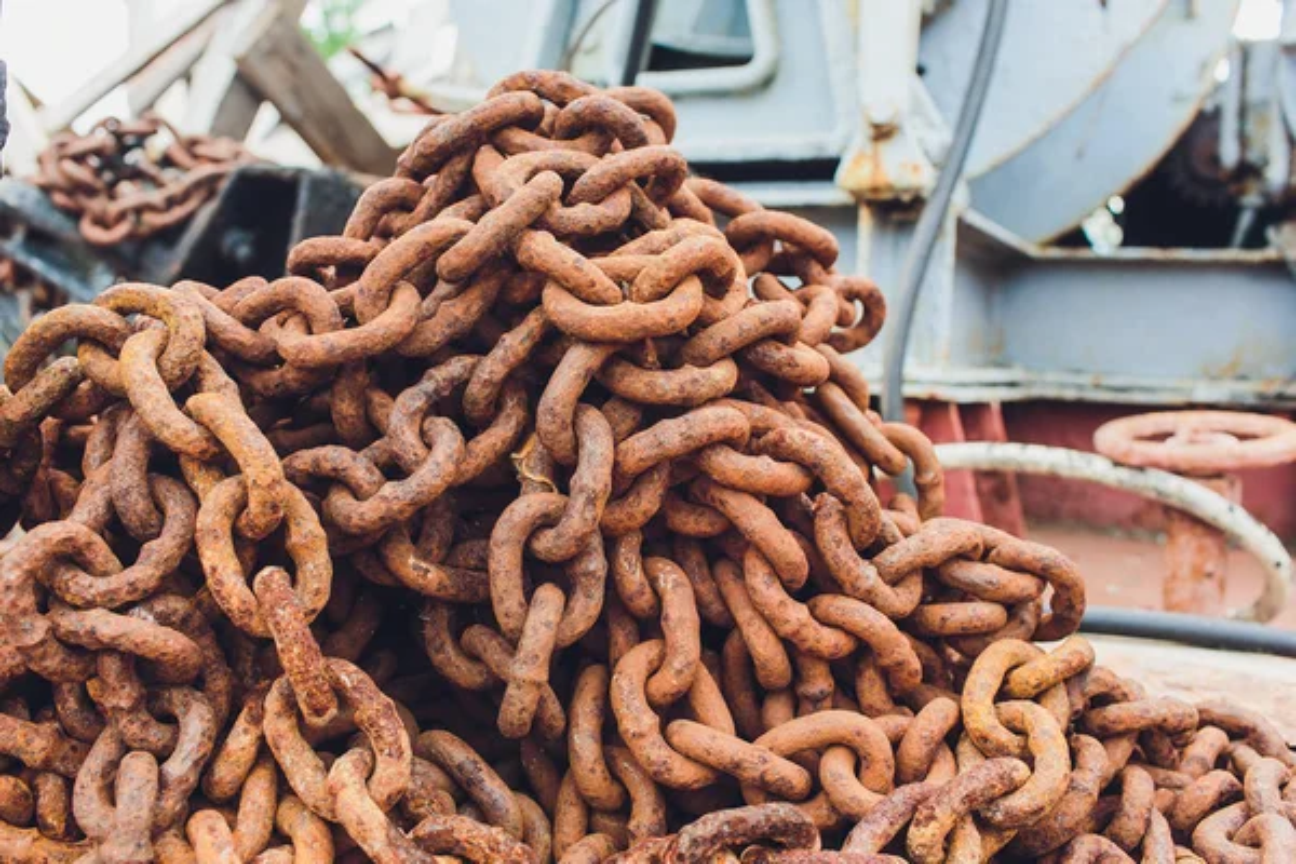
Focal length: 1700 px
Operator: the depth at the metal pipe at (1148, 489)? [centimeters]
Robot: 307.9 centimeters
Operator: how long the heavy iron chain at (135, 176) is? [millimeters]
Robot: 497 millimeters
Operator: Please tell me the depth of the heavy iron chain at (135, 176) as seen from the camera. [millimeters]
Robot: 3892 millimeters
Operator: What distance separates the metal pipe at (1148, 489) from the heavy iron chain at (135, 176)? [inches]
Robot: 92.2 inches
